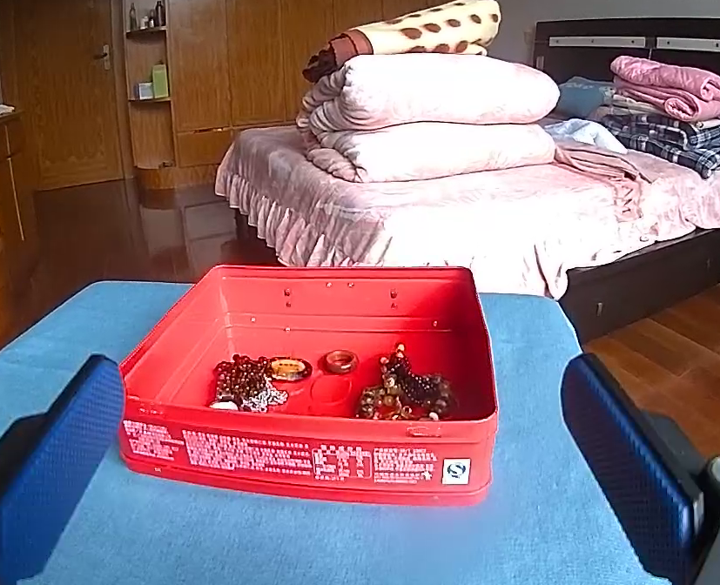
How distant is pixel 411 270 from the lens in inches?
18.96

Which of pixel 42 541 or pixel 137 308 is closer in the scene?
pixel 42 541

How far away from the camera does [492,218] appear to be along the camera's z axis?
1150 mm

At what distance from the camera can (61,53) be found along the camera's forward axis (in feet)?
10.307

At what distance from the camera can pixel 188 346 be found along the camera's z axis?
0.442 m

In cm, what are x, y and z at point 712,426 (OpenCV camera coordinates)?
(80.6, 33.9, 101.6)

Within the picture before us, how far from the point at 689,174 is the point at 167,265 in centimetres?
202.6

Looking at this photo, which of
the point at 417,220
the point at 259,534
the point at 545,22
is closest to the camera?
the point at 259,534

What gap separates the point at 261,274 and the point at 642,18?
2734 mm

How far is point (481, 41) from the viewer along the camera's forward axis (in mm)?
1302

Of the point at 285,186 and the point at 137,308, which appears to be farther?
the point at 285,186

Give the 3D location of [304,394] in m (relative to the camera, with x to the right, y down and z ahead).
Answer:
(-0.044, 0.083, 0.424)

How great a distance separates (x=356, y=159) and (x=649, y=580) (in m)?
1.155

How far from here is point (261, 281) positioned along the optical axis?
0.504m

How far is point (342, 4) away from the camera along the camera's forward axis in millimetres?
3293

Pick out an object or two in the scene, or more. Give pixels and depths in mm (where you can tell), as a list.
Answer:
- orange ring (340, 361)
- dark bead bracelet (243, 383)
- pink bed (500, 200): 1181 mm
- red tin box (308, 453): 299 mm

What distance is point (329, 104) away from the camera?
53.13 inches

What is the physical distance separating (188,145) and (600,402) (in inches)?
139.68
